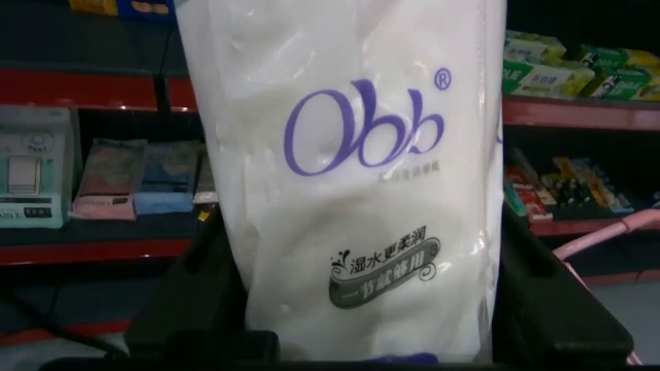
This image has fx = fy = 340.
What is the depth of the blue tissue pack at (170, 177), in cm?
70.7
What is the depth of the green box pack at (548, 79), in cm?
54.2
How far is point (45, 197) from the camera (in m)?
0.66
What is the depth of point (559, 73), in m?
0.51
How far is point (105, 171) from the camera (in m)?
0.73
